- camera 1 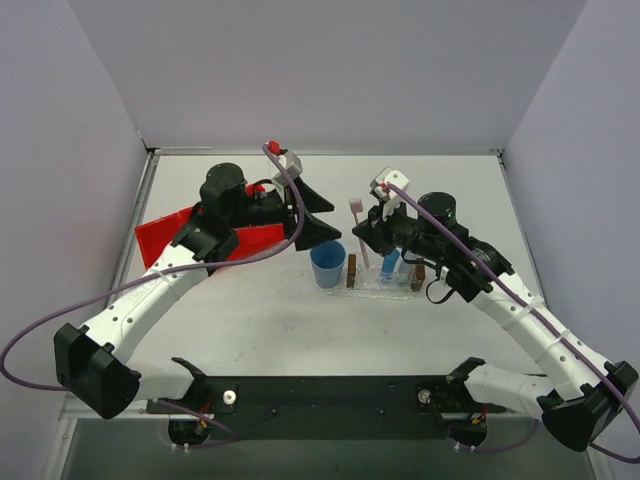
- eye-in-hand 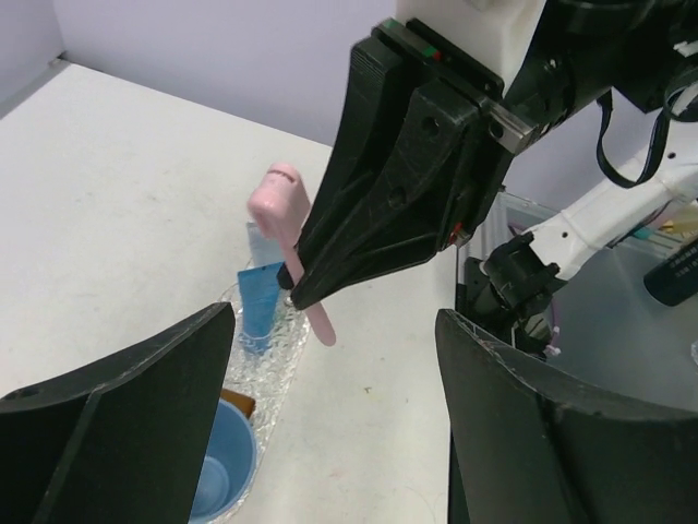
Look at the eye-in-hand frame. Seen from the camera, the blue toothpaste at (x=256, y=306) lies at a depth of 40.1 cm.
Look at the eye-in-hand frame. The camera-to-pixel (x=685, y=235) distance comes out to 87.6 cm.
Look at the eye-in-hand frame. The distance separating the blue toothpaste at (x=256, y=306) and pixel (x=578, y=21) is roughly 32.0 cm.
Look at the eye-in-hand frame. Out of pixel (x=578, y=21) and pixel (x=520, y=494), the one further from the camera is pixel (x=578, y=21).
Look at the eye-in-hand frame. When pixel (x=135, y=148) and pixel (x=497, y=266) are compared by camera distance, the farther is pixel (x=135, y=148).
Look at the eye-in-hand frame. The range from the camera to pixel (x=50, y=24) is 69.0 cm.
